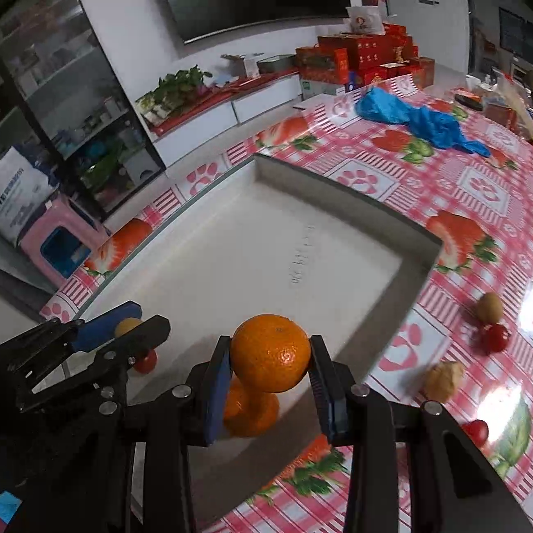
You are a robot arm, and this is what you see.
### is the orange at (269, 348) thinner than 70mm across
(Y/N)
Y.

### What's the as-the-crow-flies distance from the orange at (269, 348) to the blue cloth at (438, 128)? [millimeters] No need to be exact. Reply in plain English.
The distance separating the orange at (269, 348) and the blue cloth at (438, 128) is roughly 396mm.

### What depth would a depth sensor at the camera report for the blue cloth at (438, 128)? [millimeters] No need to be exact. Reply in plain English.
From the viewpoint of this photo, the blue cloth at (438, 128) is 263mm away.

